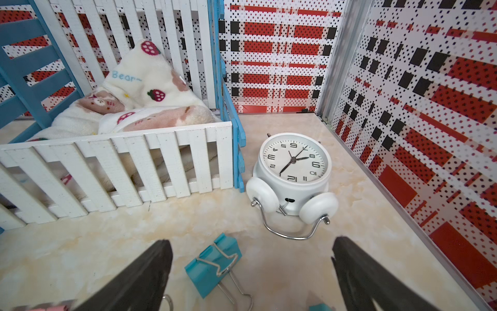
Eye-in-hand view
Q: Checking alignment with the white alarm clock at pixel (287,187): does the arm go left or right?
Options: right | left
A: right
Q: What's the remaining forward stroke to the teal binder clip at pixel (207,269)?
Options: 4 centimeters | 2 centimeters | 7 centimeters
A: 4 centimeters
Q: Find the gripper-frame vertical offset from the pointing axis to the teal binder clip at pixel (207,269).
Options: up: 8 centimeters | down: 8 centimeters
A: down: 8 centimeters
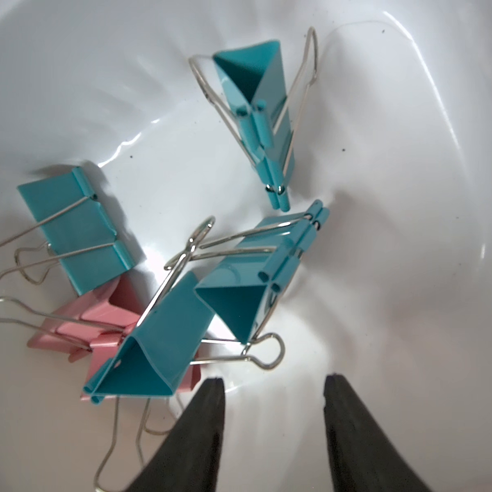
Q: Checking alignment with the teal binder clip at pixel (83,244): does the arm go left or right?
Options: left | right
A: left
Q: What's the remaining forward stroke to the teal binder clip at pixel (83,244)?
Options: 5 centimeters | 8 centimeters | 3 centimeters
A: 5 centimeters
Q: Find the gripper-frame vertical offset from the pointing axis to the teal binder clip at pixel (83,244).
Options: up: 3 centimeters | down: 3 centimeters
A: up: 3 centimeters
